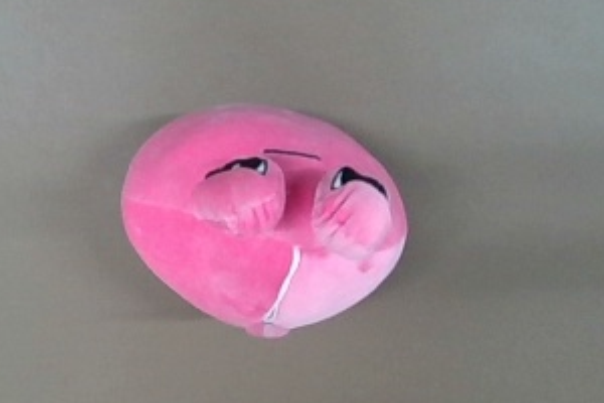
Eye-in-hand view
width of the pink toy (cm): 16.6
